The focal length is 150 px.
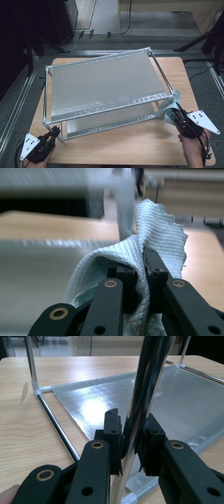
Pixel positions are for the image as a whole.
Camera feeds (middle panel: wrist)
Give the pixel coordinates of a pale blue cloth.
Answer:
[157, 234]

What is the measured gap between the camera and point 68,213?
1603 millimetres

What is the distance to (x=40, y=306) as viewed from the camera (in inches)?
10.09

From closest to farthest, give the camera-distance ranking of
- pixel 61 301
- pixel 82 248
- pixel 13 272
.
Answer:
pixel 61 301, pixel 13 272, pixel 82 248

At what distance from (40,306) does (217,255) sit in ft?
1.296

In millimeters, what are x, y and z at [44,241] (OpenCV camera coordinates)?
(-191, -29, 448)

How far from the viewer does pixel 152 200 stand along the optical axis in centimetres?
149.3

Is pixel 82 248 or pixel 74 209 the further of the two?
pixel 74 209

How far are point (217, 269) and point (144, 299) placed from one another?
0.314 m

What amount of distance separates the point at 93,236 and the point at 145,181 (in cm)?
121.1

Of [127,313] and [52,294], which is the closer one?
[127,313]

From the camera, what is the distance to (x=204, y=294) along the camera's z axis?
0.836 ft

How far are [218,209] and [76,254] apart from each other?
1.485 m

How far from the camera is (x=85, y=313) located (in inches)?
2.68

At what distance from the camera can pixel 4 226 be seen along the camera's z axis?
563mm

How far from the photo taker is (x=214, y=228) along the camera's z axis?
1.976m

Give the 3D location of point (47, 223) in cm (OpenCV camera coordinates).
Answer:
(-23.4, -10.3, 57.2)

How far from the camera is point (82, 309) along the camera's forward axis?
2.65 inches
